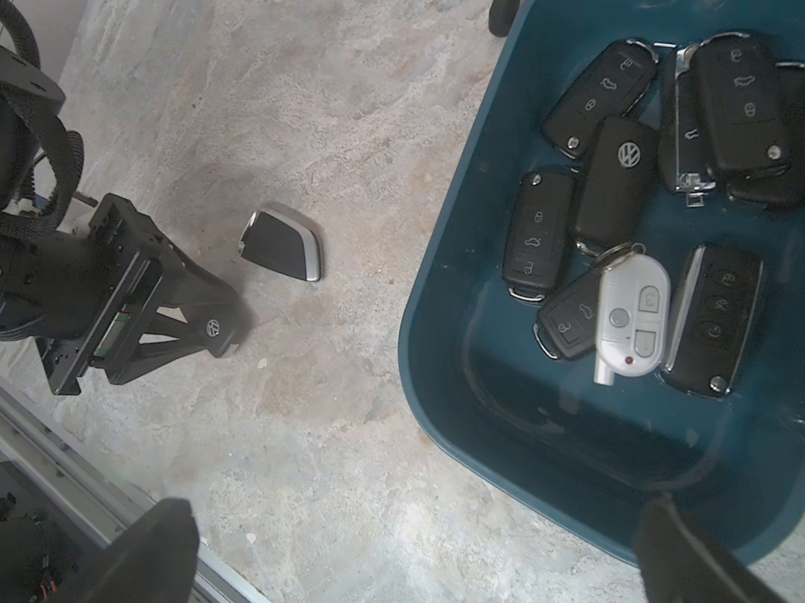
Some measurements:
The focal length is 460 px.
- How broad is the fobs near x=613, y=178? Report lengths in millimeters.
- It's about 34 millimeters across.
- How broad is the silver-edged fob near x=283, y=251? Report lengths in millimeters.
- It's about 44 millimeters across.
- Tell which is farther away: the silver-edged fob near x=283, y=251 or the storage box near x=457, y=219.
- The silver-edged fob lies farther out.
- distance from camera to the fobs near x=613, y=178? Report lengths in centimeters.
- Estimated at 24.5 centimeters.
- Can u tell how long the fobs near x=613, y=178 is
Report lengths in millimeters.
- About 68 millimeters.
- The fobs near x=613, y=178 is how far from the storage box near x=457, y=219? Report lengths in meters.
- Just about 0.086 meters.
